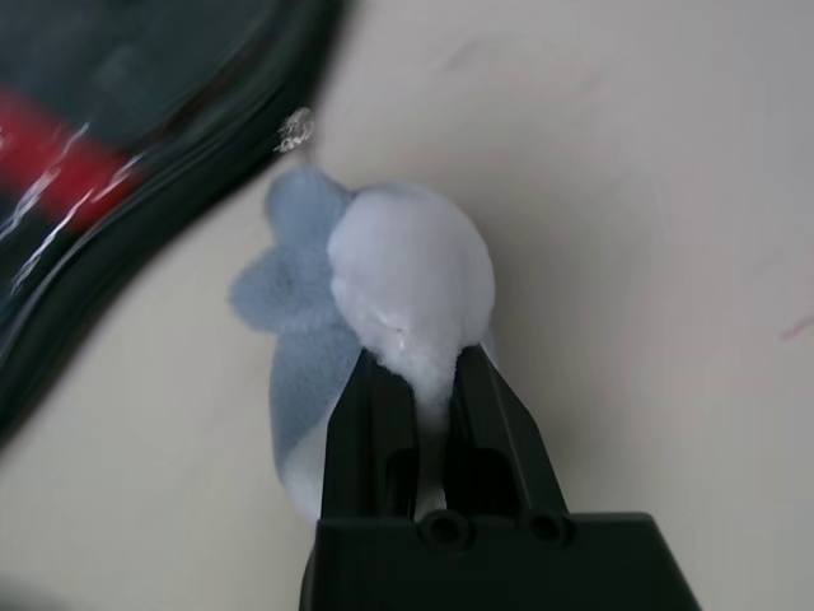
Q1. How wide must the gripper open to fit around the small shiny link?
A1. 1.1 centimeters

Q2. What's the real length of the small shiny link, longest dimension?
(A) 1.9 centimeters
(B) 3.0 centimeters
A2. (A) 1.9 centimeters

